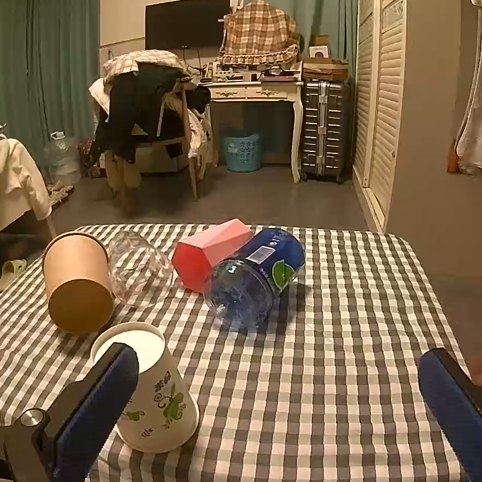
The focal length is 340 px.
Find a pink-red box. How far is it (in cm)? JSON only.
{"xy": [211, 252], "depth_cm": 36.9}
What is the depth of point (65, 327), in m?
0.298
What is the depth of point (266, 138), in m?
2.593
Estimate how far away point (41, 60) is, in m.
2.469
